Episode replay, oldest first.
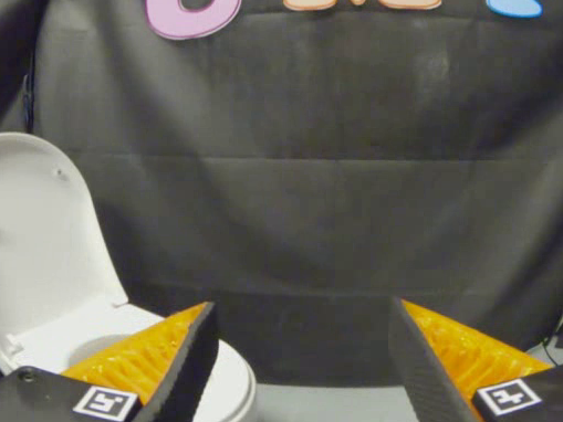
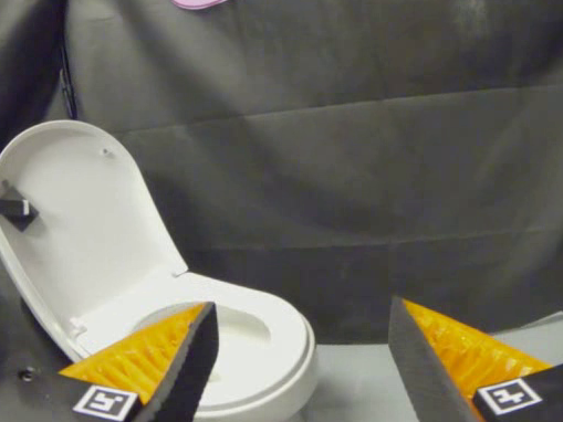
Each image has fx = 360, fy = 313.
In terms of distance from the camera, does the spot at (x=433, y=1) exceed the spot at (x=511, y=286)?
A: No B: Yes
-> A
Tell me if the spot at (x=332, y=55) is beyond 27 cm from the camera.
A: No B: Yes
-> B
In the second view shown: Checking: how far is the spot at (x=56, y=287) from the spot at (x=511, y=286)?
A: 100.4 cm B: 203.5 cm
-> A
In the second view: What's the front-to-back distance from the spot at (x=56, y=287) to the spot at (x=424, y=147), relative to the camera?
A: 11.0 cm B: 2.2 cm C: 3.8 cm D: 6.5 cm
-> A
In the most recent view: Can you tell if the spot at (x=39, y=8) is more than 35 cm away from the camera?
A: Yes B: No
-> A
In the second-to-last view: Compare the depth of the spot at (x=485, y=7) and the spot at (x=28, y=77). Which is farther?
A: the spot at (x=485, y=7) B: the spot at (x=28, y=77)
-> B
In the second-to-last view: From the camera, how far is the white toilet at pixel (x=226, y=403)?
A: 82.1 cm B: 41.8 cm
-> B
